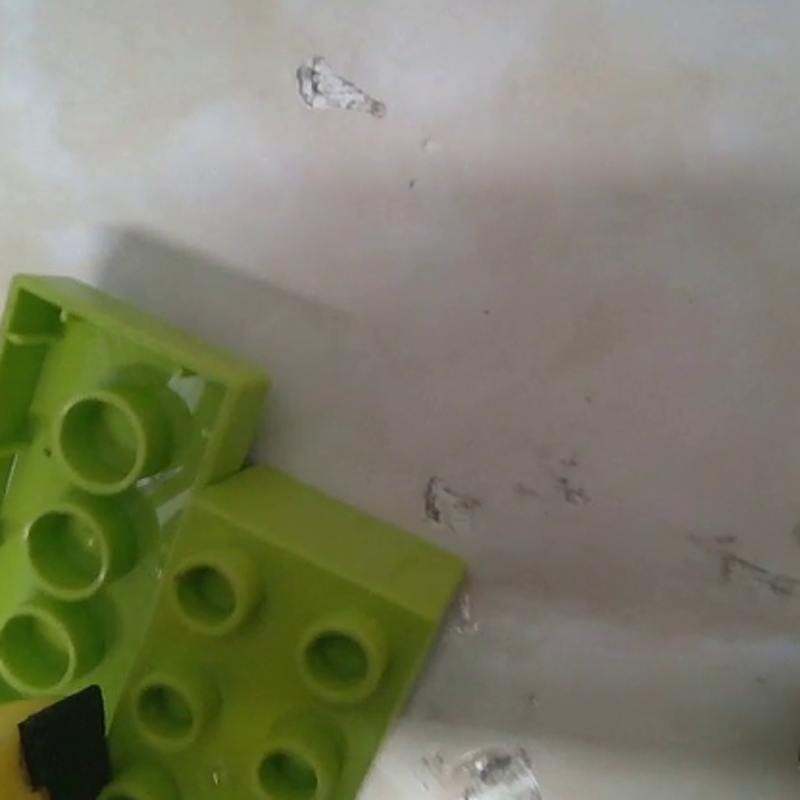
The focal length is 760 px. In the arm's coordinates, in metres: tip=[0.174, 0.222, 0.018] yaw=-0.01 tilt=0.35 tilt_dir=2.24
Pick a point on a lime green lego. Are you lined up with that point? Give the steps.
Lime green lego: at (300, 610)
Where the gripper would land: (469, 691)
Error right in the picture ~ -0.017 m
Error up in the picture ~ 0.017 m
Picture right, in the arm's axes = (cos(yaw), sin(yaw)) = (cos(-0.01), sin(-0.01)) = (1.000, -0.010)
Picture up, in the arm's axes = (-sin(yaw), cos(yaw)) = (0.010, 1.000)
Move = error right * picture right + error up * picture up = -0.017 * (1.000, -0.010) + 0.017 * (0.010, 1.000) = (-0.017, 0.017) m
New position = tip + move = (0.174, 0.222) + (-0.017, 0.017) = (0.157, 0.239) m
Length of the move = sqrt((-0.017)**2 + 0.017**2) = 0.024 m
Lined up (within 0.02 m)? 0.024 >= 0.02, so no
